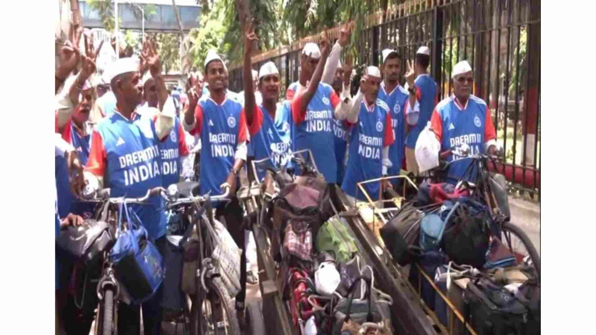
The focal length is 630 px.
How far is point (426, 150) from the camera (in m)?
4.559
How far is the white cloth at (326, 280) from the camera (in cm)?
332.8
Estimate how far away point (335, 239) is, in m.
3.875
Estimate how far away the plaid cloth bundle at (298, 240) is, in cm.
375.6
